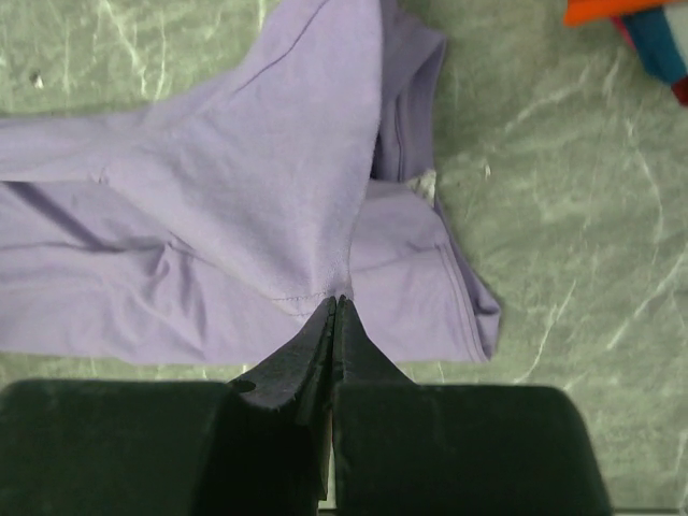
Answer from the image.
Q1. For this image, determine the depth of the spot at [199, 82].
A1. Estimated at 31.7 cm.

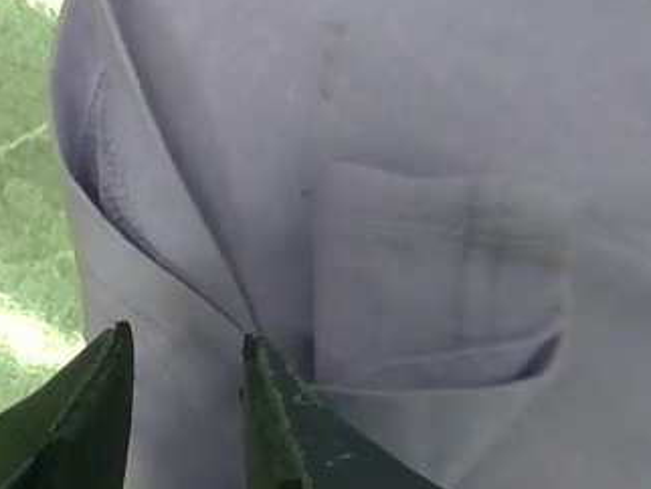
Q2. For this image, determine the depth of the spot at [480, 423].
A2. Estimated at 19.1 cm.

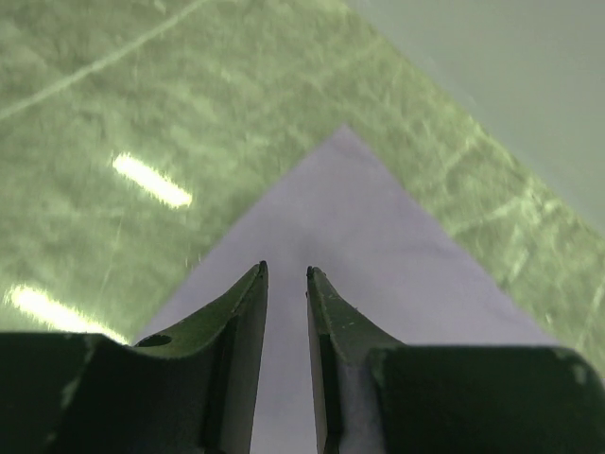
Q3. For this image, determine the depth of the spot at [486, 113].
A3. Estimated at 29.6 cm.

